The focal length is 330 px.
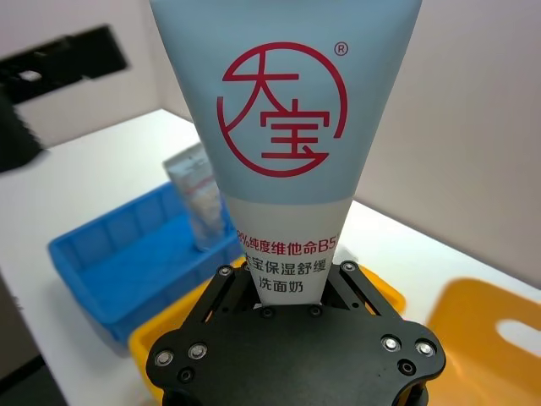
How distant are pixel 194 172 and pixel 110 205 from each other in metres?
0.27

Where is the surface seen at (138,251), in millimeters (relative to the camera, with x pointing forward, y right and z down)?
(516, -206, 76)

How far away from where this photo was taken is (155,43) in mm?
835

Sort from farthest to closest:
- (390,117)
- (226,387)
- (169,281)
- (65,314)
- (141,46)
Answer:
1. (141,46)
2. (390,117)
3. (65,314)
4. (169,281)
5. (226,387)

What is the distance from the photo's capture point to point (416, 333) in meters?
0.11

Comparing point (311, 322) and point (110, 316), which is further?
point (110, 316)

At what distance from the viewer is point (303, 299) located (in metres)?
0.13

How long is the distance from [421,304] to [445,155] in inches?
8.22

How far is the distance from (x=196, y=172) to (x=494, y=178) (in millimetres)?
392

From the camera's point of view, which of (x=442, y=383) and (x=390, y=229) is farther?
(x=390, y=229)

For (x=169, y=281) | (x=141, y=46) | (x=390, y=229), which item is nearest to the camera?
(x=169, y=281)

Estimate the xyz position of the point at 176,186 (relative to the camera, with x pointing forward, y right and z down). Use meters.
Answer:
(0.421, -0.120, -0.021)

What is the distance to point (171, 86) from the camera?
87.5 cm

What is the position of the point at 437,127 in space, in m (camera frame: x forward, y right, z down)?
(0.455, 0.230, -0.104)

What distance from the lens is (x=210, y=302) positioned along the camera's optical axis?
5.52 inches

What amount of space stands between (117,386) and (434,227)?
1.618 ft

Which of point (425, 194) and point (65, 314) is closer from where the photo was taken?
point (65, 314)

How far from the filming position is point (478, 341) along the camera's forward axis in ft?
1.16

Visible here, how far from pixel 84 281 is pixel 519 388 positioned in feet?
1.79

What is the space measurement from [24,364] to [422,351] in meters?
1.27

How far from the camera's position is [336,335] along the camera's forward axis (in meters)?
0.11

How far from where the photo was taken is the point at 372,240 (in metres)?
0.54

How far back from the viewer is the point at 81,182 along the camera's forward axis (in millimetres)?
672
